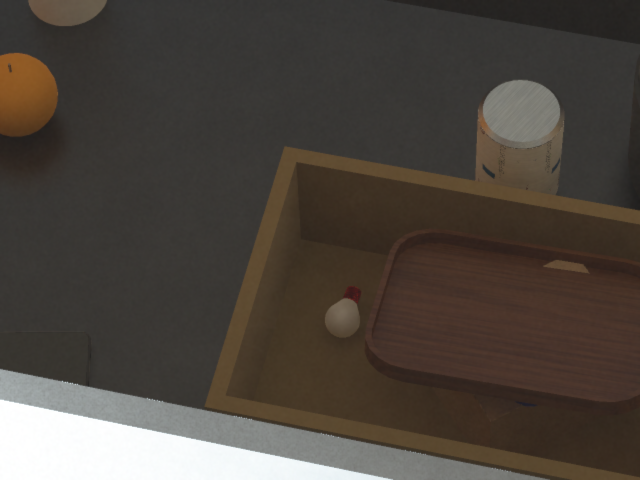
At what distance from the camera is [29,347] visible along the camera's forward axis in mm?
2150

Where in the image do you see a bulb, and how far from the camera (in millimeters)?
[344, 314], 2132 millimeters

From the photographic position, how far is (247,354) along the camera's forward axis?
2.05 meters

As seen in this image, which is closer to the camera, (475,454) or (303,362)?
(475,454)

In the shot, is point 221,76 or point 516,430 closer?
point 516,430

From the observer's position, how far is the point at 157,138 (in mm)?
2280

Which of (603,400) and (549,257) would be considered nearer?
(603,400)

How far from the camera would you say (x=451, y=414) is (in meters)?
2.10

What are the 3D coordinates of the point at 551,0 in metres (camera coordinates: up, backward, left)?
(0.256, -2.688, -0.248)

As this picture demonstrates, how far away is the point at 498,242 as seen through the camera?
2091 millimetres

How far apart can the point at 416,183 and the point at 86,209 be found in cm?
32.2

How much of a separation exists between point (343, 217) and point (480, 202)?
0.13 m

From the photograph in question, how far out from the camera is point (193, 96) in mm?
2306

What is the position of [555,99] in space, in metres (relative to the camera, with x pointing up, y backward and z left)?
(0.121, -2.155, -0.202)

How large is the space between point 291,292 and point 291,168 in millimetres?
127

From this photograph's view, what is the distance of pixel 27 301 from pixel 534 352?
1.524ft

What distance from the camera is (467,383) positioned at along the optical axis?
196.3 centimetres

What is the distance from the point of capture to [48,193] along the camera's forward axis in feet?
7.38
